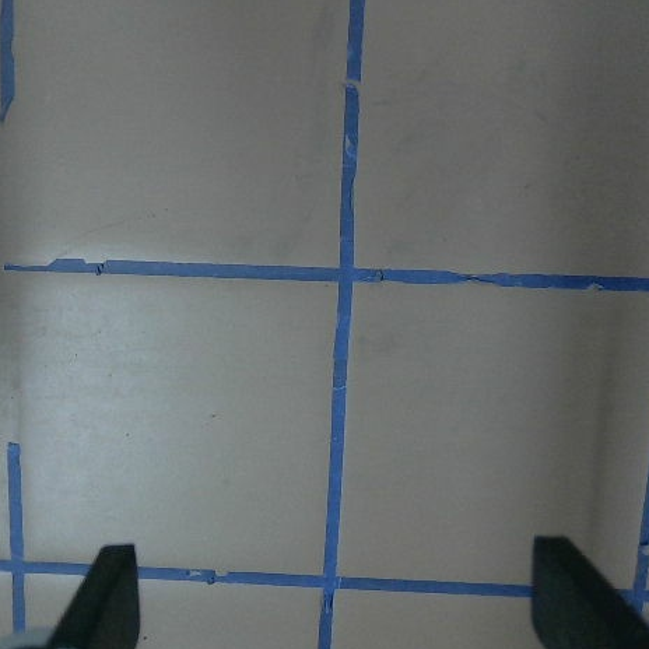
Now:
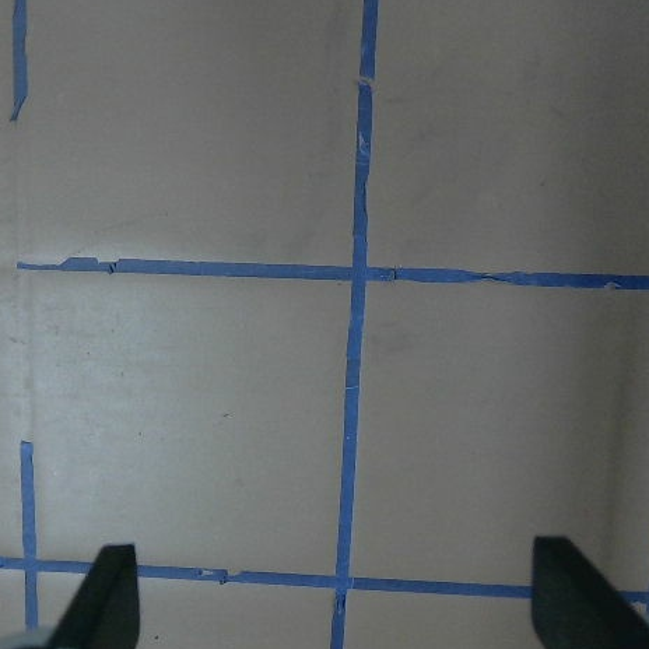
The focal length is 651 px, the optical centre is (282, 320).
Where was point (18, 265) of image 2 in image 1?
[6, 266]
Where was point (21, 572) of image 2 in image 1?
[8, 574]
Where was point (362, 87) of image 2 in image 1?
[349, 90]
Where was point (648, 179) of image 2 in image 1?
[630, 182]
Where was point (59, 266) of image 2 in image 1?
[46, 267]
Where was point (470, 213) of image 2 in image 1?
[456, 215]
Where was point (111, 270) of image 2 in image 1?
[98, 271]
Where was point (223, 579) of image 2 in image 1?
[211, 580]
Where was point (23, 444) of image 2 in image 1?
[9, 445]
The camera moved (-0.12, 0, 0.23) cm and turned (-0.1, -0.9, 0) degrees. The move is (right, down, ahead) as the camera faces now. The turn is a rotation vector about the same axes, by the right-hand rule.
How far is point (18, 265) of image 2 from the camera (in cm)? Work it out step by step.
Same point in image 1: (6, 266)
Lens distortion: small
Corrected for the turn = (6, 266) rotated by (0.1, 0.9, 0) degrees = (18, 265)
Shift in x = 18 − 18 = 0 px, too small to triangulate
Depth by eye ≈ 47.8 cm
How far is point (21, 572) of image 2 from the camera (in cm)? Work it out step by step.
Same point in image 1: (8, 574)
Lens distortion: small
Corrected for the turn = (8, 574) rotated by (0.1, 0.9, 0) degrees = (20, 571)
Shift in x = 20 − 21 = -1 px, too small to triangulate
Depth by eye ≈ 51.5 cm
